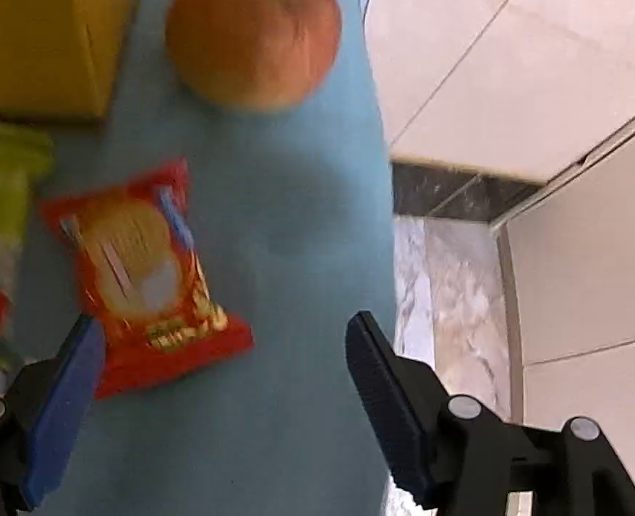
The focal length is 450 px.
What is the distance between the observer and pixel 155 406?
159 mm

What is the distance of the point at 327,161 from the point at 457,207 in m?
0.95

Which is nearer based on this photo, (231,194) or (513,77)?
(231,194)

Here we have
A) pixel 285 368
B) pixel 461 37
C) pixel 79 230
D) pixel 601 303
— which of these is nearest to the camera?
pixel 79 230

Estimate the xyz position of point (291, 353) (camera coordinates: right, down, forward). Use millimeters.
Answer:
(-10, 40, 182)

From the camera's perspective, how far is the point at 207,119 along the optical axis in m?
0.20

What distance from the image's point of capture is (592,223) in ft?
2.83

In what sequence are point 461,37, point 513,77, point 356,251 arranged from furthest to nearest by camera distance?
point 513,77
point 461,37
point 356,251

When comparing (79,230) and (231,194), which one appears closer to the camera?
(79,230)

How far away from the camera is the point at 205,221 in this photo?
18.7 cm

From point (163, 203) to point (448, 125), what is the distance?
0.70 meters

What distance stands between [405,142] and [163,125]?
2.235 feet

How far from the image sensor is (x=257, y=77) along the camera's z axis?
17.1cm

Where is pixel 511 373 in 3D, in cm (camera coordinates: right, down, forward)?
(52.6, 31.2, 108.0)

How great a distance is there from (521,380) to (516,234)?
0.38m

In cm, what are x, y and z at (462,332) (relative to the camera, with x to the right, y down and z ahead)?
(36.3, 18.6, 105.4)

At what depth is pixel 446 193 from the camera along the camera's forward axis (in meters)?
1.02

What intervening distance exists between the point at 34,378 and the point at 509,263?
119.3 centimetres

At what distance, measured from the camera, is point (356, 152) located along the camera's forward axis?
22.1cm

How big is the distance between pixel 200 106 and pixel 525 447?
194mm

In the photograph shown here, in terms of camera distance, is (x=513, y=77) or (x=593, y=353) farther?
(x=593, y=353)

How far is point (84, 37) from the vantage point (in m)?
0.12

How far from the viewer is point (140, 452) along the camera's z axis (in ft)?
0.50
